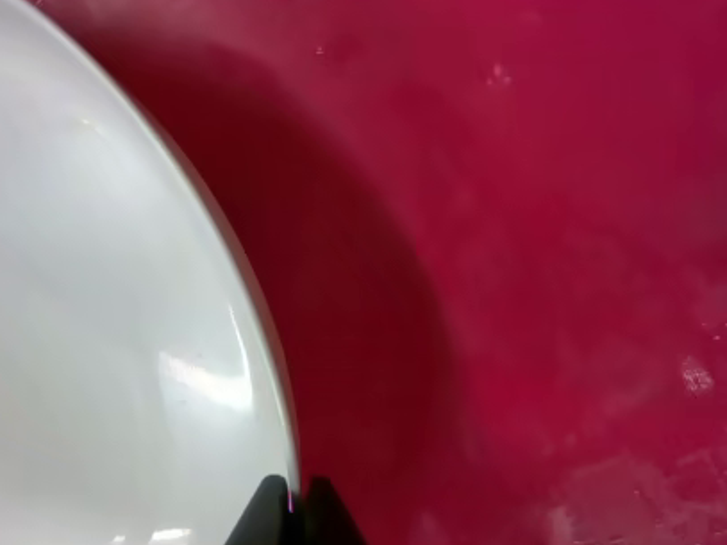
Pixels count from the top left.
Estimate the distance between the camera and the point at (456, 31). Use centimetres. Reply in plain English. Somewhere near 10.9cm.
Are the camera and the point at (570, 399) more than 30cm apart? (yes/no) No.
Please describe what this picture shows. A close-up shows part of a glossy white dish casting a shadow on a shiny red surface, with dark gripper tips at the bottom edge.
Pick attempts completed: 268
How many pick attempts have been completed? 268 pick attempts
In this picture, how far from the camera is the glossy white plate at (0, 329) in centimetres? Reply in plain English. Looks like 12.4cm.
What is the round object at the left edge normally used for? It looks like a dish, which is normally used for holding or serving food.
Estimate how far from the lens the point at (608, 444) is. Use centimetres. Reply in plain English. It's about 12.2cm away.
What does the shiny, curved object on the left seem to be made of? It seems to be made of glazed ceramic or a similar glossy material.
